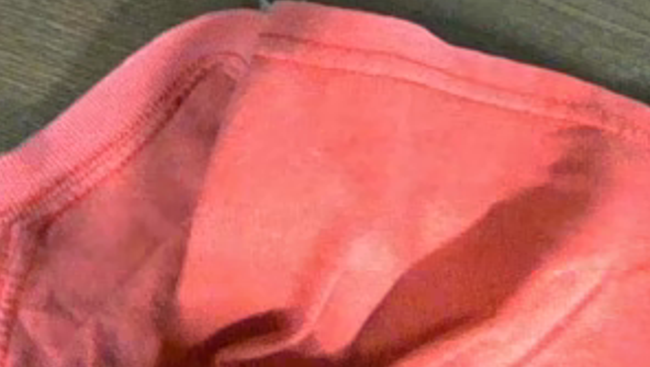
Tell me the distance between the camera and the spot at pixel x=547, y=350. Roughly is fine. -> The distance between the camera and the spot at pixel x=547, y=350 comes out to 22 cm.
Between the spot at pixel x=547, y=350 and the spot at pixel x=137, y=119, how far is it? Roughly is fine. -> As the crow flies, the spot at pixel x=137, y=119 to the spot at pixel x=547, y=350 is 14 cm.
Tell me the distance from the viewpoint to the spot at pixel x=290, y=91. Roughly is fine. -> The spot at pixel x=290, y=91 sits 21 cm from the camera.
